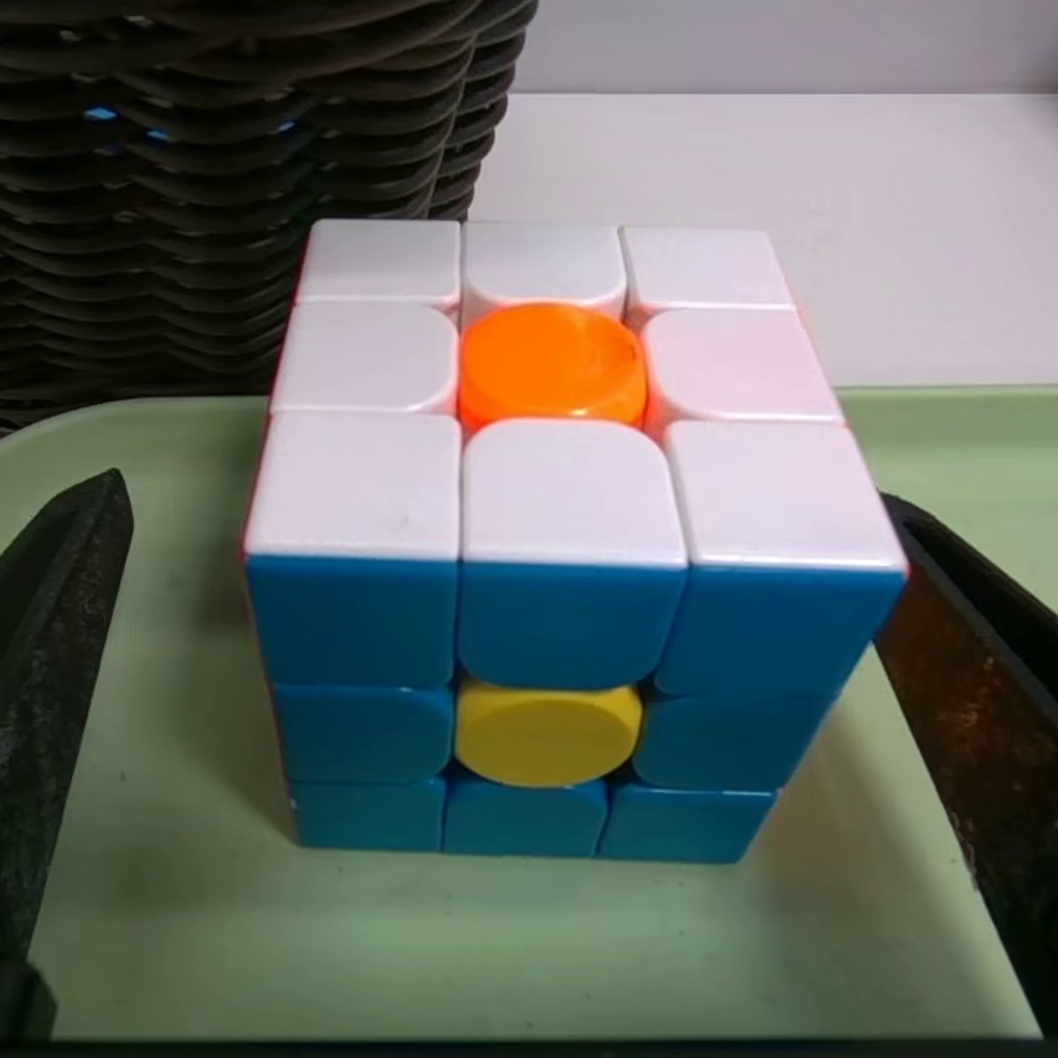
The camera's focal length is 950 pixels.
Give me the width of the multicoloured cube, please. (Unit: cm)

5.5 cm.

Estimate depth: the multicoloured cube. (Unit: cm)

7.9 cm.

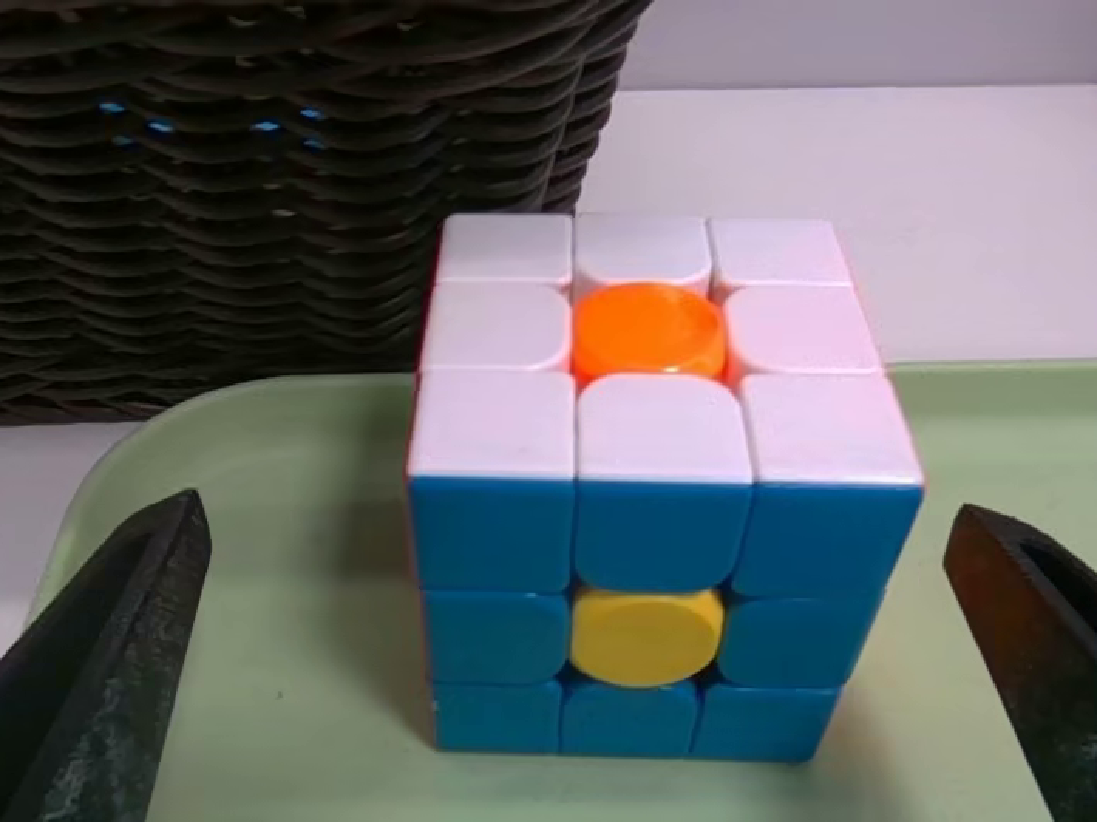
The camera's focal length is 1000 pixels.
Estimate depth: the multicoloured cube. (Unit: cm)

10.6 cm.

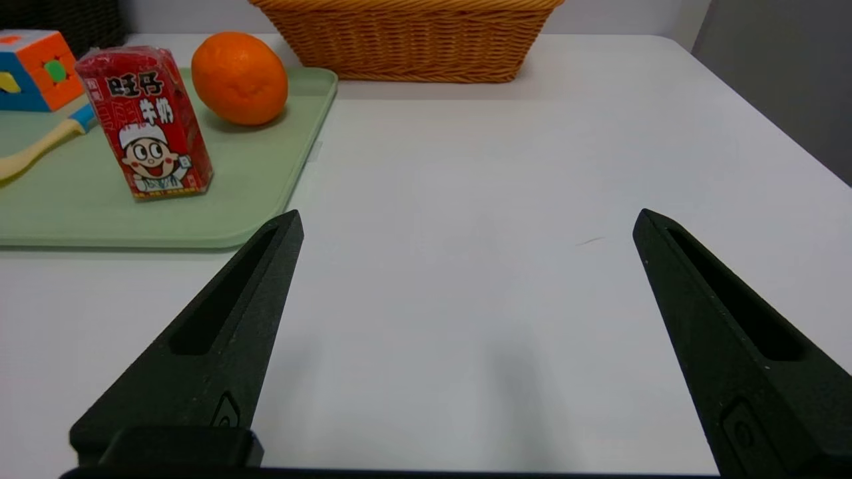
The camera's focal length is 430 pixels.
Estimate depth: the multicoloured cube. (Unit: cm)

38.6 cm.

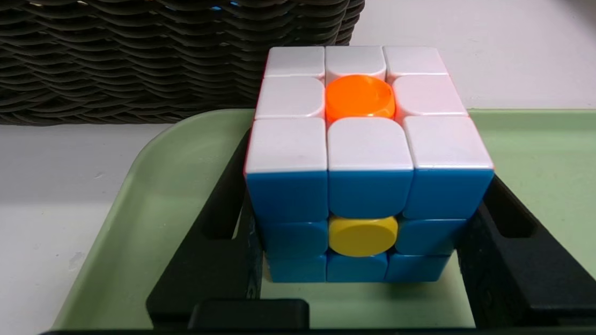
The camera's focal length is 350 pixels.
Estimate depth: the multicoloured cube. (Unit: cm)

8.2 cm.

